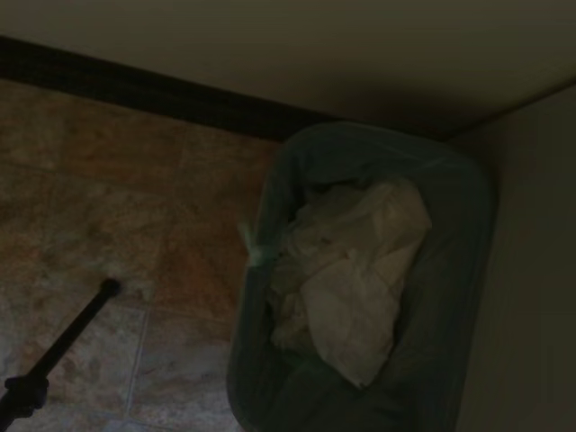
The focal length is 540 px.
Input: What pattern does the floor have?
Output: It has square tiles with a mottled brown, stone-like look.
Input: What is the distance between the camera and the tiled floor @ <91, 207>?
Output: I'd estimate 97.9 centimetres.
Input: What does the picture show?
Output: A dim view looking down at a lined bin holding crumpled pale paper or tissue, standing on a tiled floor in a corner.
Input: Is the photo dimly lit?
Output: Yes, the whole scene is quite dark.
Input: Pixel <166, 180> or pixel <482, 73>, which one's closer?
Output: Pixel <482, 73> is in front.
